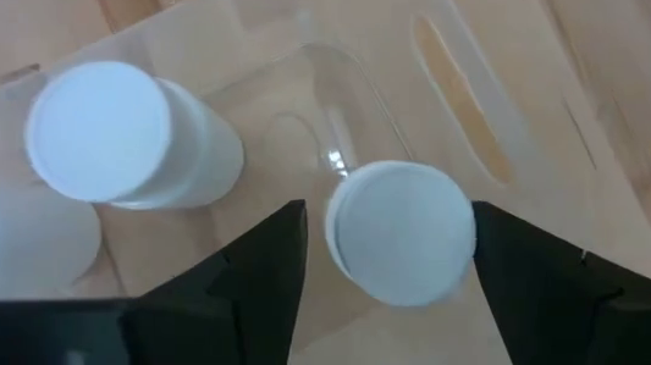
Edge to edge, the upright bottle spans 37 millimeters.
The z-distance from the camera to the upright bottle is 96 millimeters.
